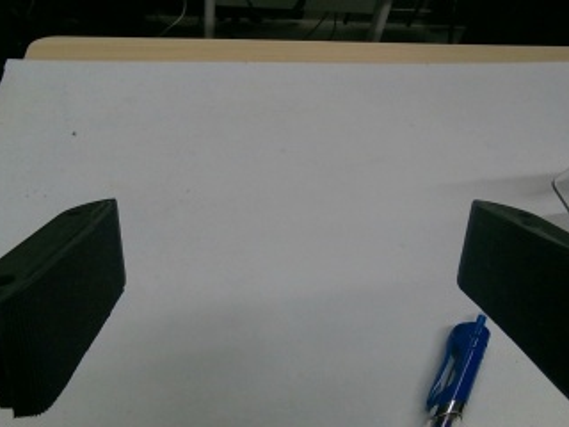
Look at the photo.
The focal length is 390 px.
**Can you tell how far the pen located at (461, 369) is from the camera? Reply in plain English.**
The camera is separated from the pen located at (461, 369) by 175 millimeters.

**Please tell me the depth of the surface at (356, 48) as seen from the camera. Reply in plain English.**
Along the camera's viewing axis, the surface at (356, 48) is 466 millimeters out.

**does the camera sit more than 100 millimeters from the surface at (240, 141)
Write 1 for yes and 0 for no.**
1

**Depth to the surface at (169, 139), please. Reply in plain English.**
The z-distance from the camera to the surface at (169, 139) is 269 millimeters.

**From this vantage point, how far off is the surface at (511, 262)? Reply in plain English.**
From where the picture was taken, the surface at (511, 262) is about 92 millimeters away.

**Say which is more distant from the camera: the surface at (278, 276) or the surface at (537, 180). Reply in plain English.**
Of the surface at (278, 276) and the surface at (537, 180), the camera is farther from the surface at (537, 180).

